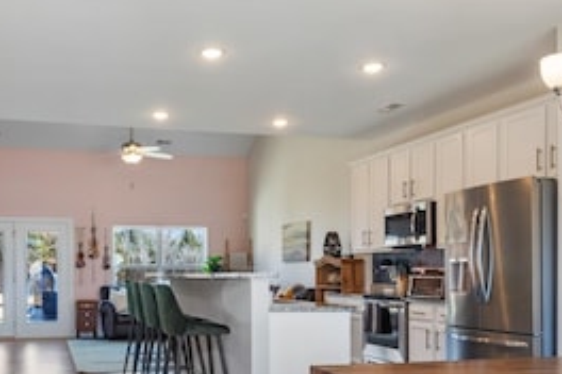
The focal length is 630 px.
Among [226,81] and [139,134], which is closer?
[226,81]

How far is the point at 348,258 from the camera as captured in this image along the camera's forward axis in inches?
289

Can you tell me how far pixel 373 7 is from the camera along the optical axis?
12.5ft

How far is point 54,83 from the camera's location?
491cm

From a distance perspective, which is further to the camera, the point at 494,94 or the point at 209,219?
the point at 209,219

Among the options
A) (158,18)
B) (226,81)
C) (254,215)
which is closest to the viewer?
(158,18)

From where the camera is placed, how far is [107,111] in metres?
5.82

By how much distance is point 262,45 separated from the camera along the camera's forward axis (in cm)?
430

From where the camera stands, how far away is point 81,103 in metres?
5.48

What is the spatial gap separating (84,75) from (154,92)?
0.67 m

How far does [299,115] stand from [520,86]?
183cm

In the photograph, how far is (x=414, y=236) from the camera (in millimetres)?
5788

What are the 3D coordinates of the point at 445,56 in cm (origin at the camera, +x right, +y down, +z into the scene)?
(107, -84, 469)

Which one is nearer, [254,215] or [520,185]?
[520,185]

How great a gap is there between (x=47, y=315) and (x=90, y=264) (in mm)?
1119

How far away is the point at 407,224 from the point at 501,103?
4.00 feet

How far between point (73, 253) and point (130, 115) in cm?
500

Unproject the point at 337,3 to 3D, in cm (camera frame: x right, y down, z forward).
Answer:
(28, -97, 372)

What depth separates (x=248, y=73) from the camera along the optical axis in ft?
15.9

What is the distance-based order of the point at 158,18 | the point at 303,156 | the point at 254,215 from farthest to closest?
the point at 254,215 → the point at 303,156 → the point at 158,18

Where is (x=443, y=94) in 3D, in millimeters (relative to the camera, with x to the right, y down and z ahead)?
(1283, -711, 5619)

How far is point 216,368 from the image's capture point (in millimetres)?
4908

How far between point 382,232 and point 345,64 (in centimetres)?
219
